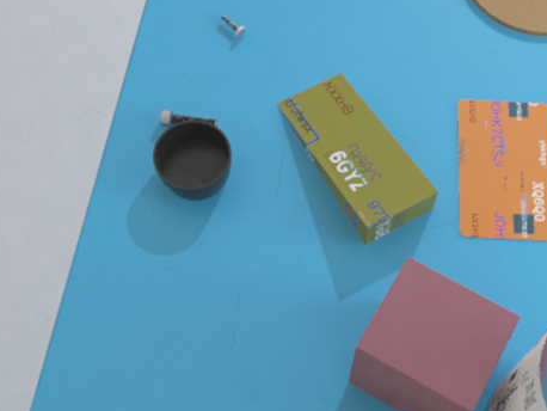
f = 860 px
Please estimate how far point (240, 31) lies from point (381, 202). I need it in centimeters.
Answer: 14.2 cm
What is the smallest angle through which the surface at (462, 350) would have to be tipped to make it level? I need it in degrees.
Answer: 0 deg
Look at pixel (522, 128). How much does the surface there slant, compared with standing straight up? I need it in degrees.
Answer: 90 deg
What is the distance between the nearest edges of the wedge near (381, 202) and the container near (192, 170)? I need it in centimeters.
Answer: 4.0 cm
